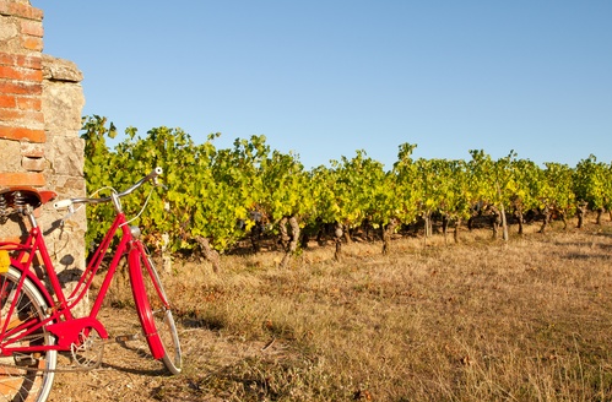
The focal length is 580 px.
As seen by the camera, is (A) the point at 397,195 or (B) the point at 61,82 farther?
(A) the point at 397,195

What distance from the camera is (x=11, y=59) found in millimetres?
3636

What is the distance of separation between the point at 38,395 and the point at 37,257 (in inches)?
35.6

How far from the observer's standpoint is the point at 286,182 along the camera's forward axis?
577 inches

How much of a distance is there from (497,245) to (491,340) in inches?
528

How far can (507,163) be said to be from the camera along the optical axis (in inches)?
987

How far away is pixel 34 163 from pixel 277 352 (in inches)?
100

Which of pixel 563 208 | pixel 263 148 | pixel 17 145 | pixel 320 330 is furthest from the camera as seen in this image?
pixel 563 208

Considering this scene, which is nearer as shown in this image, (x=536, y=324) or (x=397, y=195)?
(x=536, y=324)

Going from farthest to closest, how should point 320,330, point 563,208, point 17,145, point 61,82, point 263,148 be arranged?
point 563,208, point 263,148, point 320,330, point 61,82, point 17,145

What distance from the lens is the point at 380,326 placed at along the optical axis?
651 centimetres

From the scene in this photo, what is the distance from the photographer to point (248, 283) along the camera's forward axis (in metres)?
9.74

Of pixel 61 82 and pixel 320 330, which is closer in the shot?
pixel 61 82

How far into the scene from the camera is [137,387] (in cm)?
409

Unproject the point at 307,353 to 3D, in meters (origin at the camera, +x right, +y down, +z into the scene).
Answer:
(0.01, 1.31, 5.02)

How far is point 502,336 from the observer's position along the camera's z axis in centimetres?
619

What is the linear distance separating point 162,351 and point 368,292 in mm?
5690

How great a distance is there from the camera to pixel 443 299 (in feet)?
28.2

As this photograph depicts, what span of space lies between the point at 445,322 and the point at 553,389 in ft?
9.81

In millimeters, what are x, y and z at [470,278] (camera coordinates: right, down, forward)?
(2977, 1413, 10661)

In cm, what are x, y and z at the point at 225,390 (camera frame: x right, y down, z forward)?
(-57, 133, 409)

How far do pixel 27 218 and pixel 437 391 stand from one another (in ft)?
9.73

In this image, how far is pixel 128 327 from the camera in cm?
575
